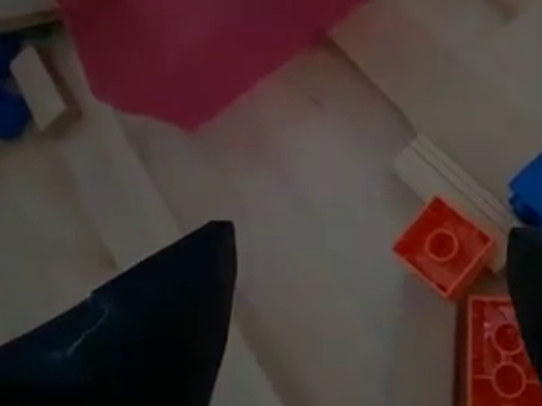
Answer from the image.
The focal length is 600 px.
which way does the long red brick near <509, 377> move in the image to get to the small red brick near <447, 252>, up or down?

Up.

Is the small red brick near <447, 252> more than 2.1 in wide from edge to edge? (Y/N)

N.

